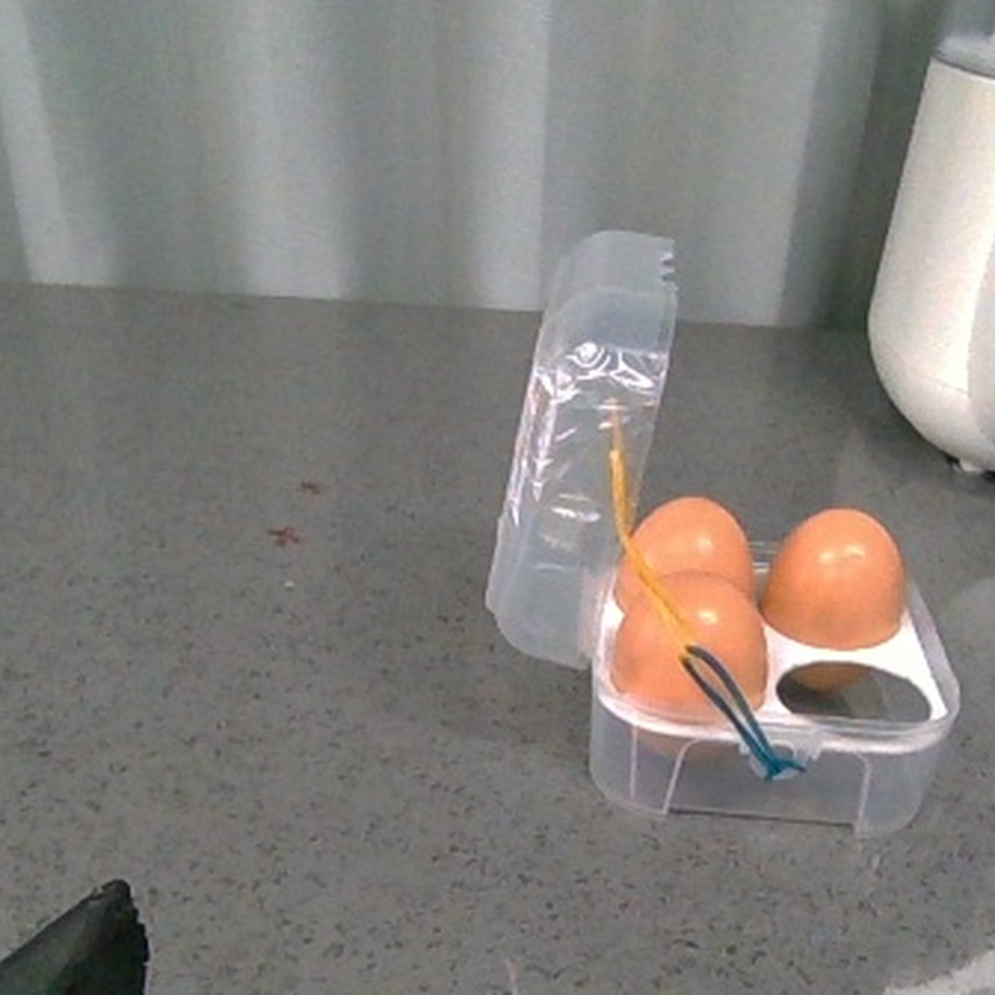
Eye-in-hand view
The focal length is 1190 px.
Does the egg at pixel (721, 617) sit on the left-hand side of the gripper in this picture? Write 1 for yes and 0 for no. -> 0
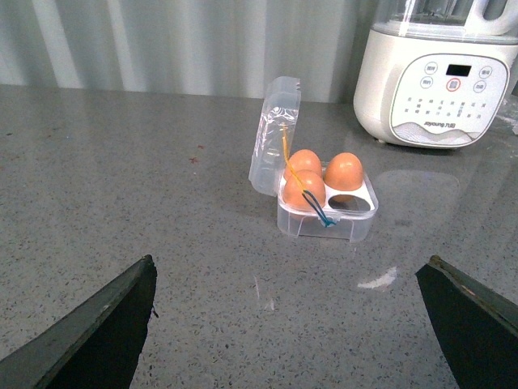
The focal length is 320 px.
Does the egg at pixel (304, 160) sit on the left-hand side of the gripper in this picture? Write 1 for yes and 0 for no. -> 0
